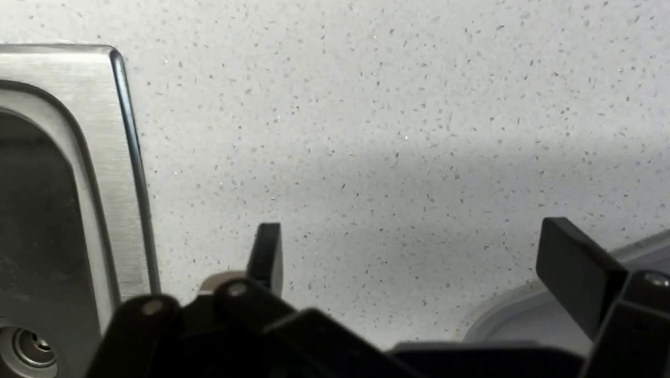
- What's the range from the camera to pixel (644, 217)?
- Roughly 323 mm.
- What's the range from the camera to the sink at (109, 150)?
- Roughly 312 mm.
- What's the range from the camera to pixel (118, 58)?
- Roughly 296 mm.
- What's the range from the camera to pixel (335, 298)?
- Roughly 342 mm.
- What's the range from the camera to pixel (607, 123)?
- Roughly 307 mm.
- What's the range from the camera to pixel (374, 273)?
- Roughly 336 mm.
